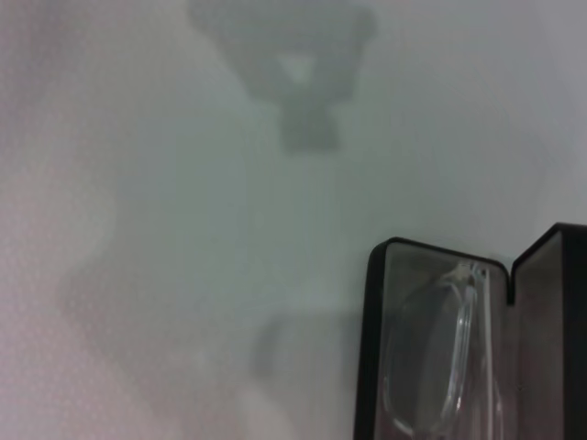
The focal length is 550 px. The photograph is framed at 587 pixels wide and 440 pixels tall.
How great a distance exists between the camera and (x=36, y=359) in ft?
0.653

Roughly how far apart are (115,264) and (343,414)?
0.370 ft

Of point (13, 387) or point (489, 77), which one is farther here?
point (489, 77)

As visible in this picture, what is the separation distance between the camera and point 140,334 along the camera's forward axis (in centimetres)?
21.4

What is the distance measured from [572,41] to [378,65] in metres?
0.148

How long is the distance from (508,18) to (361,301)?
8.13 inches

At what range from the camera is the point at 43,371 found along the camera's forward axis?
0.199 metres

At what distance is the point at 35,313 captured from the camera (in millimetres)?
203

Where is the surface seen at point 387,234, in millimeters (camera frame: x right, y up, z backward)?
(42, -6, -266)

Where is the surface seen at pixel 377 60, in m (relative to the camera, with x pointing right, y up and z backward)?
(0.041, 0.085, -0.294)

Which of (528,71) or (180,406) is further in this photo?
(528,71)

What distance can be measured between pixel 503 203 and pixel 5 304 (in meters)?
0.238

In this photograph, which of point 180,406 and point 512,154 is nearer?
point 180,406

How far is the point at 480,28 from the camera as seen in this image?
328mm

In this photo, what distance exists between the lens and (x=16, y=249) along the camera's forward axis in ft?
0.675

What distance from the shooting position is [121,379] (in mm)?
208

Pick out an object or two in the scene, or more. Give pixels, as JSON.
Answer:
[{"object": "raised lid", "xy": [551, 302]}]

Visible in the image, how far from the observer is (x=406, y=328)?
23.8 centimetres
